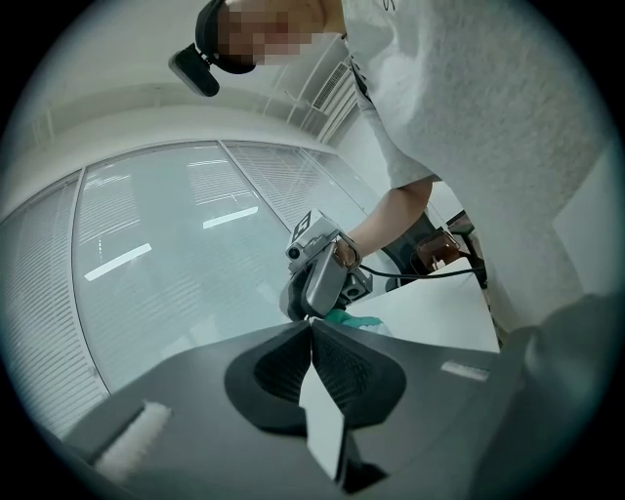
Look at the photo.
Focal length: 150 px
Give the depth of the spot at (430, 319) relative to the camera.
0.242m from the camera.
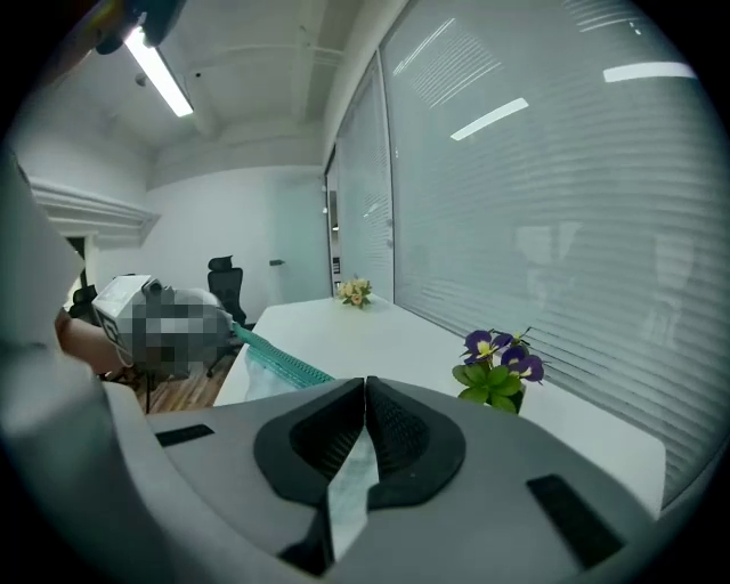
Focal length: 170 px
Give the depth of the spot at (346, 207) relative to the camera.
1.388m from the camera.
